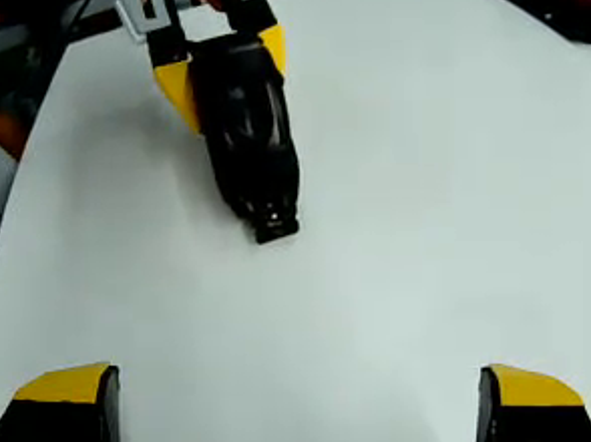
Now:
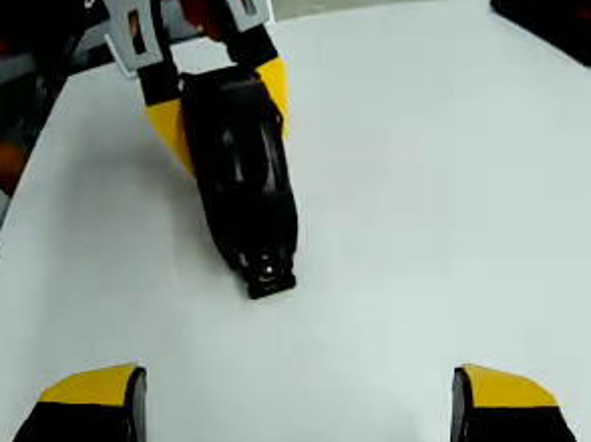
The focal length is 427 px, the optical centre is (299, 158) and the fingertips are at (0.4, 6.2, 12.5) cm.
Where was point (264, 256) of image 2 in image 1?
[269, 204]
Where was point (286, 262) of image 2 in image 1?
[290, 209]
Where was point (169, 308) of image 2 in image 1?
[176, 260]
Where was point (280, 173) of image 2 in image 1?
[283, 129]
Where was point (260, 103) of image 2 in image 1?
[264, 65]
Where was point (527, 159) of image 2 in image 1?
[511, 125]
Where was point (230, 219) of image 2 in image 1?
[236, 172]
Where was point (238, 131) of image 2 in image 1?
[247, 88]
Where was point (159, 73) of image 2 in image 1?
[167, 36]
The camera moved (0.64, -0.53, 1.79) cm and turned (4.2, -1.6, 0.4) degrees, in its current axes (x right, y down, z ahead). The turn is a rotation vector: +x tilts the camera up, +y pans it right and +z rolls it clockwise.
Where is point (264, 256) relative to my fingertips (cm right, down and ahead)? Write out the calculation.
In image 1: (269, 204)
Lens distortion: too large to triangulate
Depth ≈ 19.9 cm
Right of the camera = (x - centre x) × depth / focal length = (264 - 299) × 19.9 / 427 = -1.6 cm
Down from the camera = (y - centre y) × depth / focal length = (256 - 158) × 19.9 / 427 = 4.6 cm
From the fingertips = (right, down, depth) - fingertips = (-1.6, 4.6, 19.9) - (0.4, 6.2, 12.5) = (-2.0, -1.6, 7.4) cm
Between the fingers? no
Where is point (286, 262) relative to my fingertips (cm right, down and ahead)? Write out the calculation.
In image 1: (290, 209)
Lens distortion: too large to triangulate
Depth ≈ 20.1 cm
Right of the camera = (x - centre x) × depth / focal length = (286 - 299) × 20.1 / 427 = -0.6 cm
Down from the camera = (y - centre y) × depth / focal length = (262 - 158) × 20.1 / 427 = 4.9 cm
From the fingertips = (right, down, depth) - fingertips = (-0.6, 4.9, 20.1) - (0.4, 6.2, 12.5) = (-1.0, -1.3, 7.6) cm
Between the fingers? no
